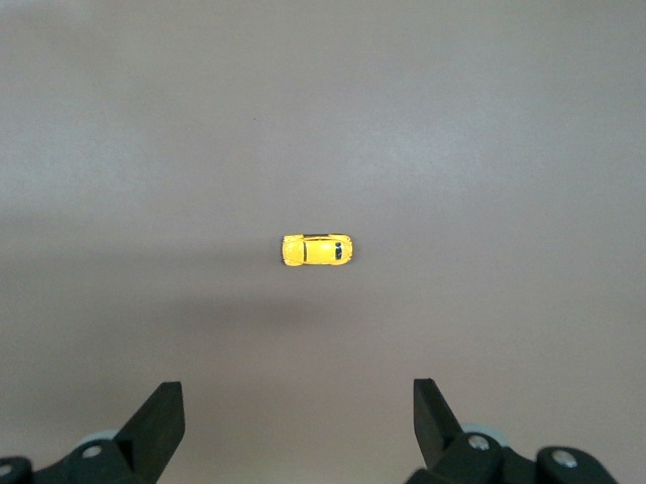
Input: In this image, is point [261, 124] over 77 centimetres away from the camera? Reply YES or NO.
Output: NO
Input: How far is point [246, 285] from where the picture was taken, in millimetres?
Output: 624 millimetres.
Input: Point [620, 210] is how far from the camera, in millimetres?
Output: 569 millimetres or so.
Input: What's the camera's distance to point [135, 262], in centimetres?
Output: It's about 63 centimetres away.
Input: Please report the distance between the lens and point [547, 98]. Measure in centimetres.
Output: Around 56 centimetres.
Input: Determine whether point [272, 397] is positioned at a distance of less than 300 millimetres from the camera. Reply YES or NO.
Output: NO
